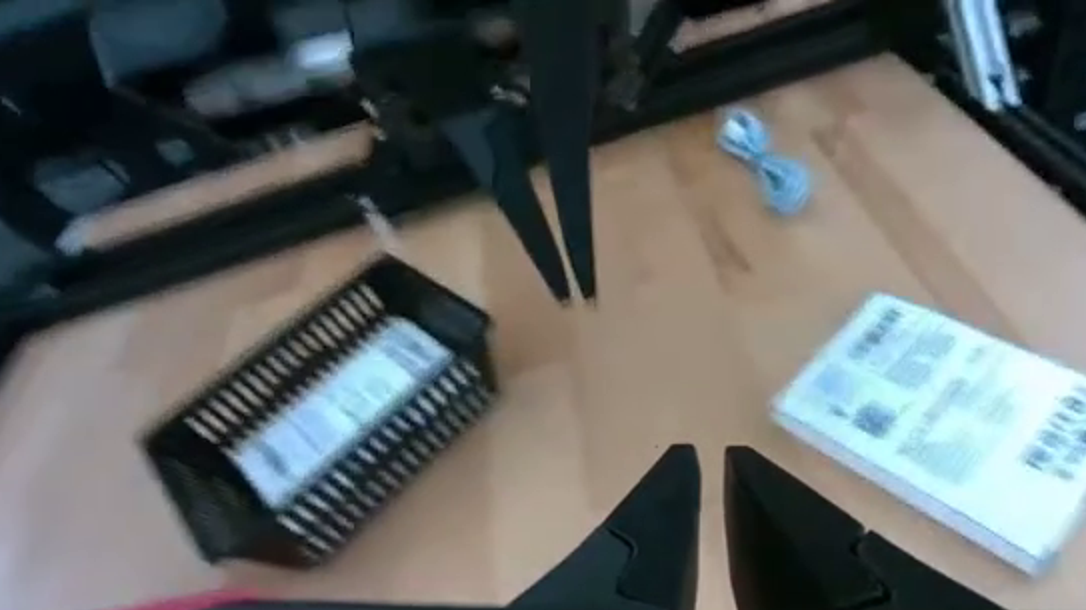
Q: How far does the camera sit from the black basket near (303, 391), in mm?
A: Maybe 360 millimetres.
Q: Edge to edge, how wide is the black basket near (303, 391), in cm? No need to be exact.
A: Roughly 16 centimetres.
